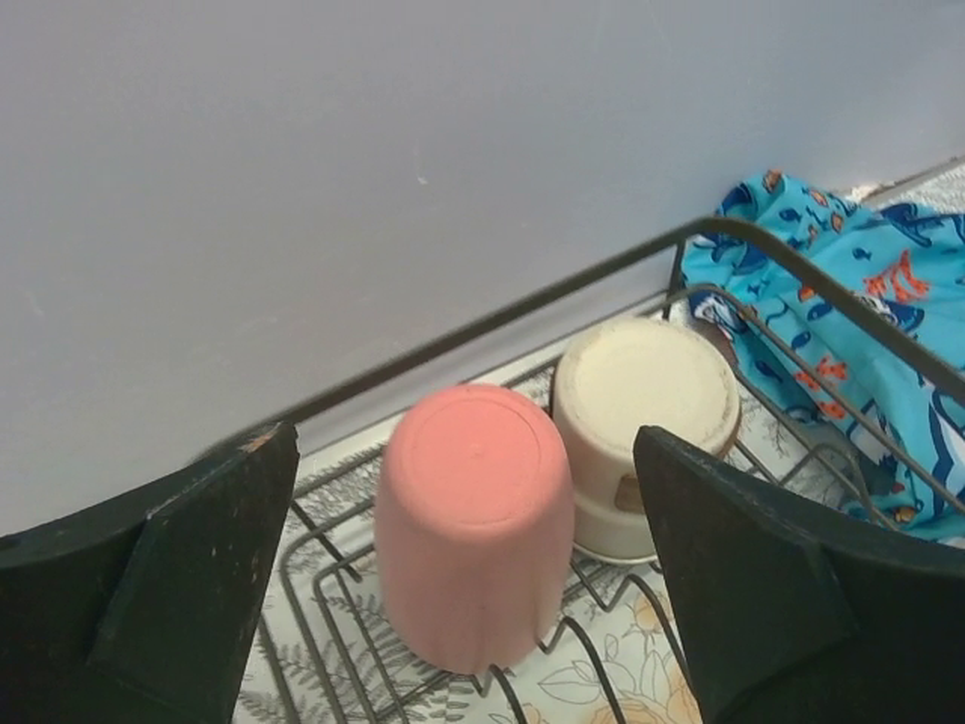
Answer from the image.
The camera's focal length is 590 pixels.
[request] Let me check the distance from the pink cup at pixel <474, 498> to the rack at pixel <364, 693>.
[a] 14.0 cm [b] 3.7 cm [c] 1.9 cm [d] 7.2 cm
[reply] a
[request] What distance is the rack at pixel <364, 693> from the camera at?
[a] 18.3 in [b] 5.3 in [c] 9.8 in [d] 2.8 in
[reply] c
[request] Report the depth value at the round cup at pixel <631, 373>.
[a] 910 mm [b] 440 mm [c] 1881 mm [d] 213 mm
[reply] d
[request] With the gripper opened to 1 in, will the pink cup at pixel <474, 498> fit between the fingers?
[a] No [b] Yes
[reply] a
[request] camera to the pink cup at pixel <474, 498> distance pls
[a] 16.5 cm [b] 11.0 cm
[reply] a
